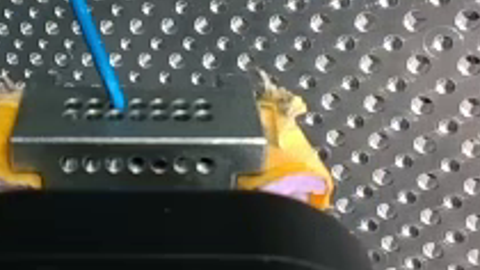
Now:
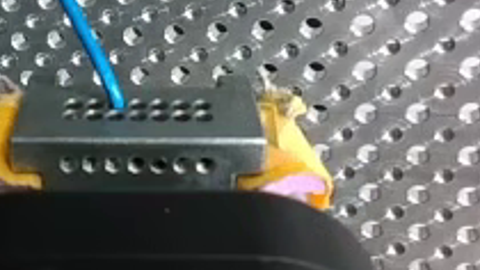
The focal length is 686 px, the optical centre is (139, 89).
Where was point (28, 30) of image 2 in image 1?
[347, 128]
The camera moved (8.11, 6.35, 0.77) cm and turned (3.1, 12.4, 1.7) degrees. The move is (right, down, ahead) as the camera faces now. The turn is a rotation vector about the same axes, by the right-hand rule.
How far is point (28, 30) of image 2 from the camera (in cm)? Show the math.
Same point in image 1: (347, 128)
Lens distortion: small
Without the rotation = (347, 128) rotated by (-3.1, -12.4, -1.7) degrees = (195, 159)
Parallax in x = 195 - 28 = 167 px
Pixels from centre = 195 - 139 = 56 px
Depth = (focal length * move right - pixels from centre * move ahead) / parallax = (686 * 8.11 - 56 * 0.77) / 167 = (5563.46 - 43.12) / 167 = 5520.34 / 167 = 33.1 cm
